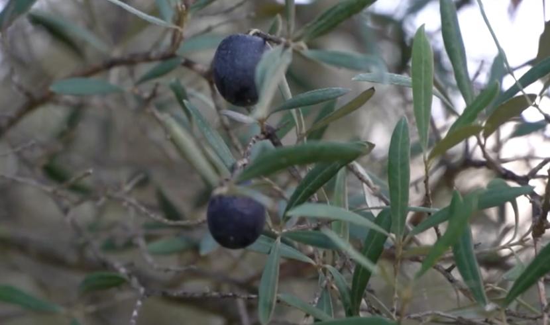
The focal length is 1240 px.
(1) How far would I have to move to get from the ripe olive fruit near (238, 67) to the narrow green leaf near (303, 157) in a straight line, in inches? Answer in a sentence.
Solution: It's about 1.9 in.
(2) How far away from the viewer does the ripe olive fruit near (238, 67) sit, in inches? Tell me briefly.
Solution: Depth: 13.3 in.
(3) The ripe olive fruit near (238, 67) — how long is it, in inches? Tell me briefly.
Solution: About 0.8 in.
(4) From this vantage point, how far off is the narrow green leaf near (303, 157), in inches? Answer in a sentence.
Solution: The depth is 11.8 in.
